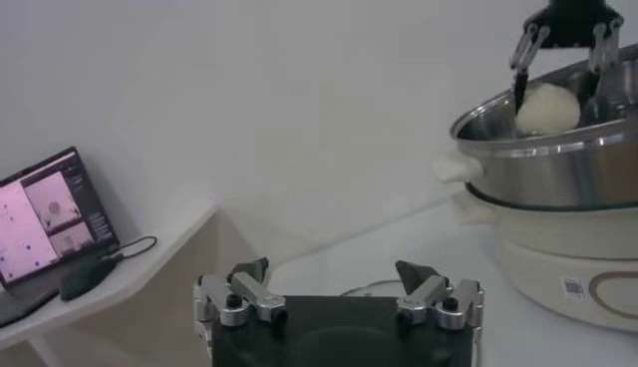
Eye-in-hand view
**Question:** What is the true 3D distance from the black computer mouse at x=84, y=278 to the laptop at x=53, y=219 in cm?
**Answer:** 38.8

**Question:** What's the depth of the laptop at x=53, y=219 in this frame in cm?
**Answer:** 80.9

